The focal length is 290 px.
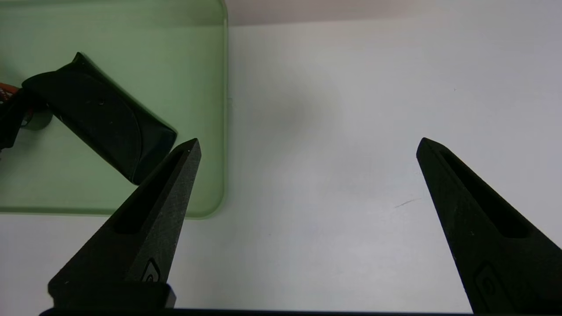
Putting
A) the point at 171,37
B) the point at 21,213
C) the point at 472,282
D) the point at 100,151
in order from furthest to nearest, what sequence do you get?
the point at 21,213 > the point at 171,37 > the point at 100,151 > the point at 472,282

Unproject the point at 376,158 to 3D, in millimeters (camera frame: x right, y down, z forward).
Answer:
(103, -1, 315)

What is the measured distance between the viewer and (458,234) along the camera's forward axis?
0.089 metres

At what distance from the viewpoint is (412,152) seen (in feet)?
1.020

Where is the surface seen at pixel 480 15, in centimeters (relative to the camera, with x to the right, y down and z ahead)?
(21.3, -15.6, 30.4)

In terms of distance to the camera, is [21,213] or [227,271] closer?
[227,271]

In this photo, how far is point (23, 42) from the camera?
0.361 metres

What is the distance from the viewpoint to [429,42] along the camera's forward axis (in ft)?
1.016

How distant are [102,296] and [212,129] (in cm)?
29.0

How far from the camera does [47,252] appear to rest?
0.359 meters

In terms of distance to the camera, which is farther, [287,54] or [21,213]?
[21,213]

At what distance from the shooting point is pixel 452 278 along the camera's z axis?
1.003 feet

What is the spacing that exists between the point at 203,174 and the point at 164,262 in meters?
0.260

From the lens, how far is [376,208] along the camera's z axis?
315 millimetres

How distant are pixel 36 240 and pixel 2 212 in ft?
0.194

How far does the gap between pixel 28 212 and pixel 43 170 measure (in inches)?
2.26

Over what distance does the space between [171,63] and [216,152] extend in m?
0.120

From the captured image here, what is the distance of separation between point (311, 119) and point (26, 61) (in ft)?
1.218

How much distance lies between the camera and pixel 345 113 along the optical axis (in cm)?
31.9

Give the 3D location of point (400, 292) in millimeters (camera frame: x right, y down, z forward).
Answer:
(129, 146, 311)

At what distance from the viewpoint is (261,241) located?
329 millimetres

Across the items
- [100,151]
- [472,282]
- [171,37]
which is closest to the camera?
[472,282]
